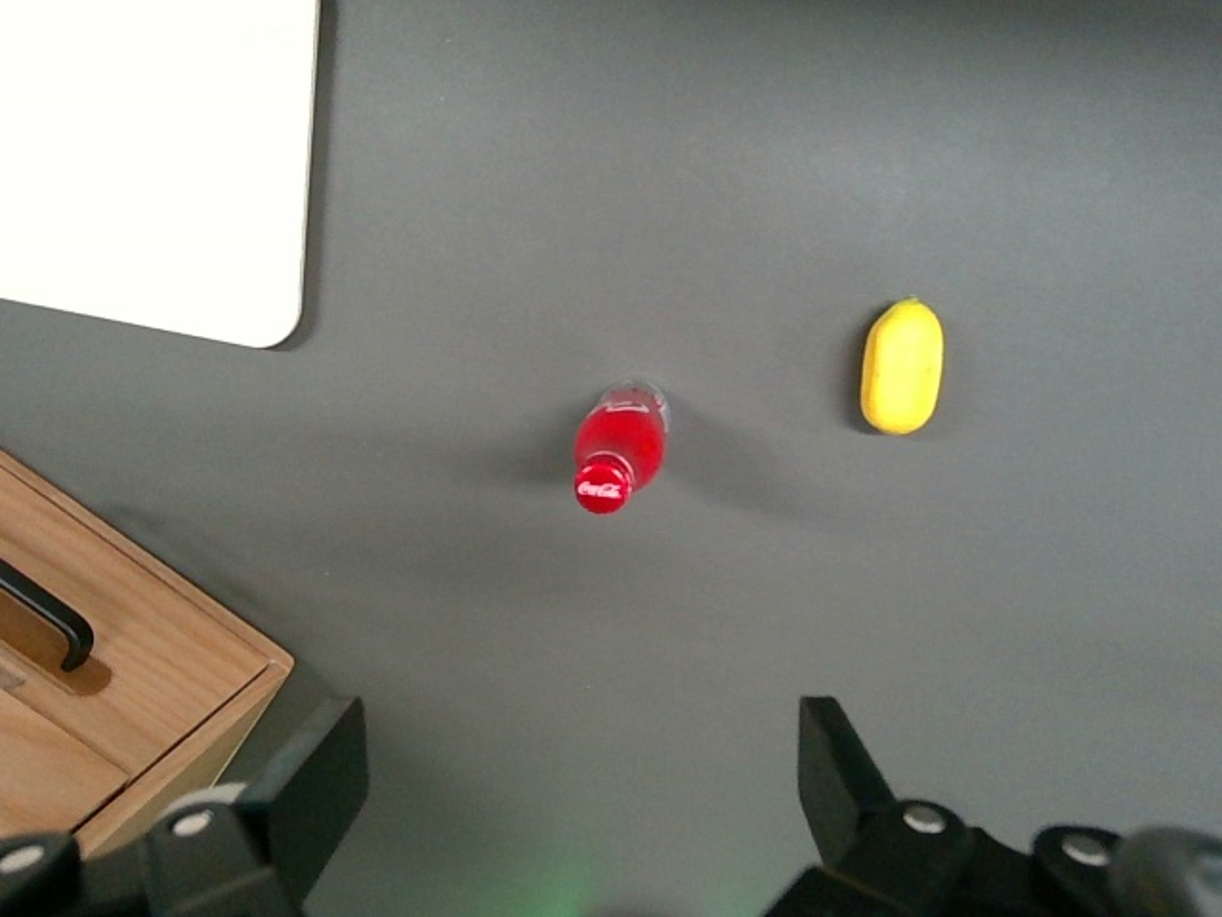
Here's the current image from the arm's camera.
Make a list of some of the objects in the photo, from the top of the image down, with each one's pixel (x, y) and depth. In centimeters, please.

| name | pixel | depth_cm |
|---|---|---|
| white board | [155, 153] | 51.1 |
| yellow corn toy | [904, 348] | 45.4 |
| red coca-cola bottle | [621, 444] | 37.7 |
| wooden drawer box | [170, 684] | 50.9 |

